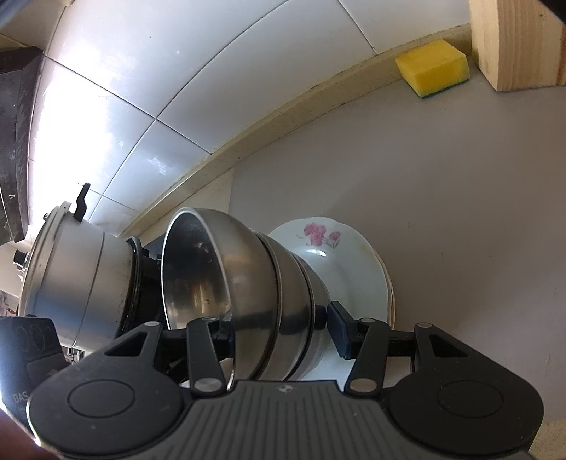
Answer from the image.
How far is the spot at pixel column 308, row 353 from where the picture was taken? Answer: approx. 13.4 cm
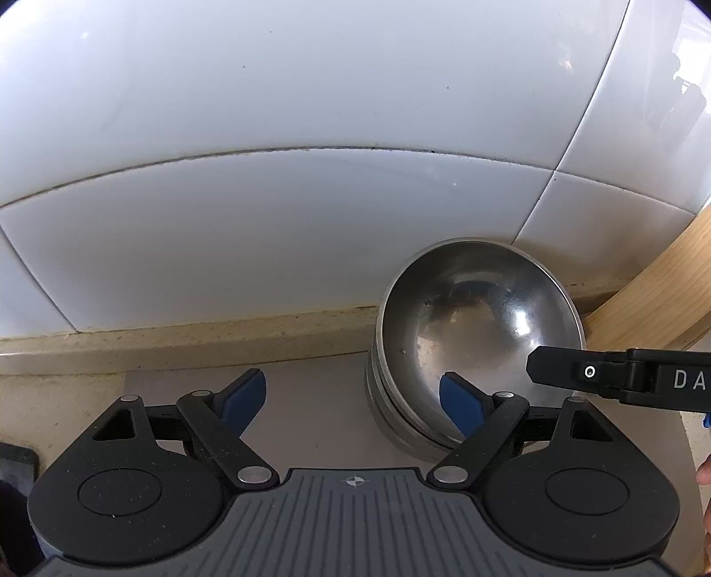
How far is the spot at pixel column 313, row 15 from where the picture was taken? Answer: approx. 8.4 cm
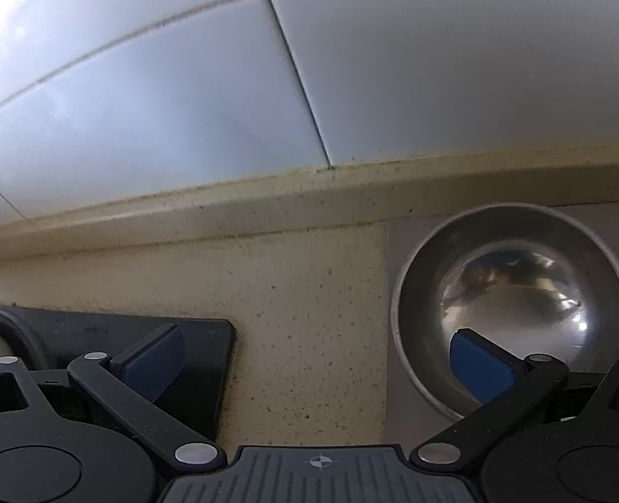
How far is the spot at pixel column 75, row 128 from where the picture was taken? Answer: approx. 25.7 cm
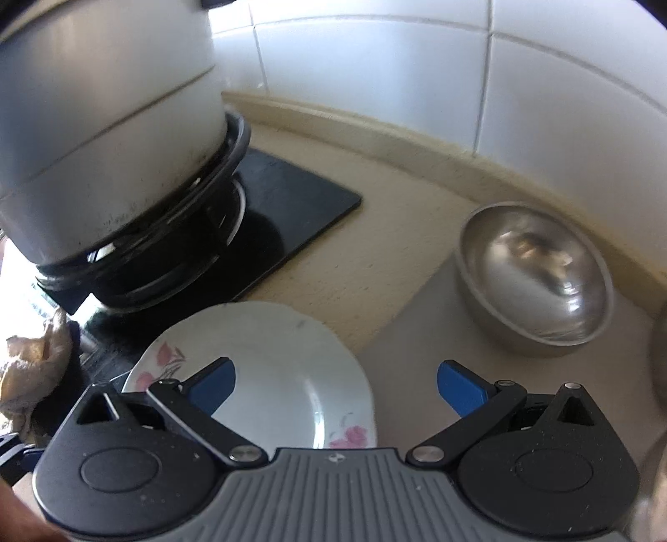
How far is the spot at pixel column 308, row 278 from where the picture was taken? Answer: approx. 24.0 cm
